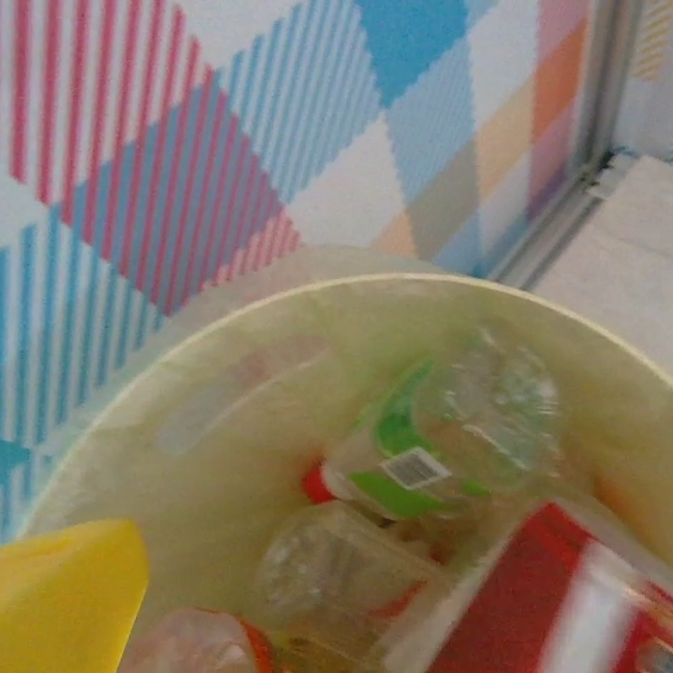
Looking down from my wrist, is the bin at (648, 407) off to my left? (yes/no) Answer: No.
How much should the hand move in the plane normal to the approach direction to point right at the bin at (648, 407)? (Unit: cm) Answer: Right by 8.4 cm and down by 3.8 cm.
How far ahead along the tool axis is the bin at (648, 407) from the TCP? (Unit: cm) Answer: Around 10.0 cm.
